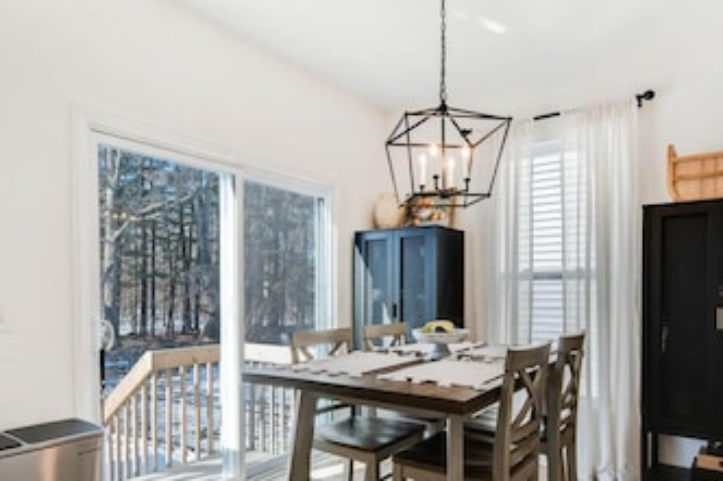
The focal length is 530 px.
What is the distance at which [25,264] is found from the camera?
2352mm

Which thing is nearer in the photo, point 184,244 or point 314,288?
point 184,244

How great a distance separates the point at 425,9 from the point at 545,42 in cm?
86

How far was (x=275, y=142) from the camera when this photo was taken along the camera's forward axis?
3669 millimetres

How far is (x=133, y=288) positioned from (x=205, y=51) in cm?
143

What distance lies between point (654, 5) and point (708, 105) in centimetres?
80

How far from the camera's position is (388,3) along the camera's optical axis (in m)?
3.07

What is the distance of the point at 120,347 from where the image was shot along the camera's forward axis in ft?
9.35

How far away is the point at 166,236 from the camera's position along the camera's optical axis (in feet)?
10.3

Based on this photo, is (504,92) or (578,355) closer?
(578,355)

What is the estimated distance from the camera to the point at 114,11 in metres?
2.79

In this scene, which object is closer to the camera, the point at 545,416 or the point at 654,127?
the point at 545,416

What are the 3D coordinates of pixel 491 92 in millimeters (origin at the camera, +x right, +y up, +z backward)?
(994, 1090, -4199)

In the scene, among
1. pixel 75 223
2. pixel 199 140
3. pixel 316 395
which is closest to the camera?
pixel 316 395

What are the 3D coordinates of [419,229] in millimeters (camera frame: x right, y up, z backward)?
(433, 48, -3969)

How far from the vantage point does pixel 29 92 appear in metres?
2.44

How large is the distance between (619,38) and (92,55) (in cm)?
299

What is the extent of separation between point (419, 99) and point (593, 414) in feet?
9.16

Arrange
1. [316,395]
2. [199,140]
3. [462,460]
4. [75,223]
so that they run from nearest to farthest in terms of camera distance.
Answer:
1. [462,460]
2. [316,395]
3. [75,223]
4. [199,140]

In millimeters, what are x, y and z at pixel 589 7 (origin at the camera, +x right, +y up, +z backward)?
(1249, 1243, -3063)

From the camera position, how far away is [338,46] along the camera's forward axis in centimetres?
361

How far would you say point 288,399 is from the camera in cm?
392

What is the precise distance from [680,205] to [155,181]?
2929mm
